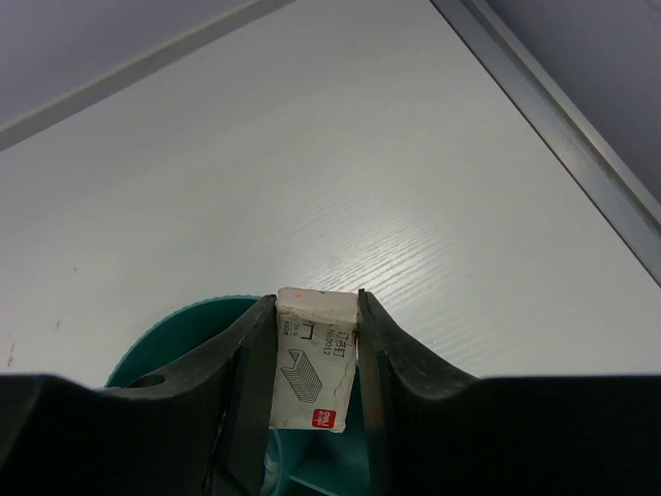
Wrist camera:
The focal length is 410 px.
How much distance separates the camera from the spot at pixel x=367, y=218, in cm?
31.6 cm
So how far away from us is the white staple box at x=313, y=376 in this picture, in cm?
15.2 cm
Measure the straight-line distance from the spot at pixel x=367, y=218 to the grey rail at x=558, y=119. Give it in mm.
184 mm
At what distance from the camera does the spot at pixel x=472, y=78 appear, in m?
0.341 m
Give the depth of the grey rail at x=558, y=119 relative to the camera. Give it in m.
0.337 m
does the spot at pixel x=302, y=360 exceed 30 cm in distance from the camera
no
